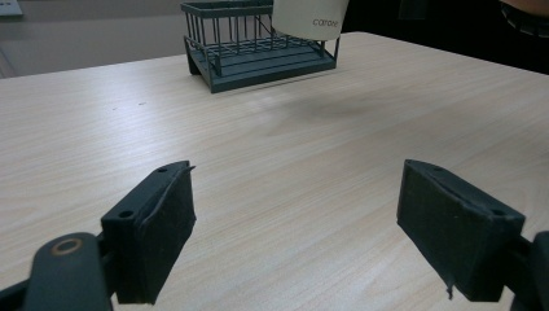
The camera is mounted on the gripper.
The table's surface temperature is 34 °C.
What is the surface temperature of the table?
34 °C
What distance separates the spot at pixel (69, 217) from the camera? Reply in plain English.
Approximately 7.9 inches.
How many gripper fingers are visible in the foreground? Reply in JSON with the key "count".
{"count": 2}
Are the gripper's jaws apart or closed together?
apart
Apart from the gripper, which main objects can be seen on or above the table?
a dark rack and a pale cup-like container
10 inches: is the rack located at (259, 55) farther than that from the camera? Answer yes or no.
yes
